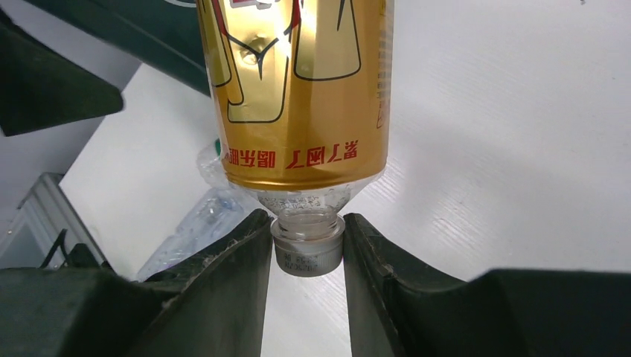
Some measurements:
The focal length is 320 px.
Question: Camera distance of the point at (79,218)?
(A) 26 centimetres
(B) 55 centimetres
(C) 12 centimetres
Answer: B

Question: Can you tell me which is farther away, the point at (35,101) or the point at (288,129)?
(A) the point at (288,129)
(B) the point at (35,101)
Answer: B

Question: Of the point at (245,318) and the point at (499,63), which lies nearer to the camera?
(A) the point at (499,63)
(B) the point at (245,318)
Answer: B

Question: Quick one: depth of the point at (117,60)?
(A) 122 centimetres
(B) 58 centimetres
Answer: B

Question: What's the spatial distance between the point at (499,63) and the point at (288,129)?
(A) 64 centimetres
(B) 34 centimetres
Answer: B

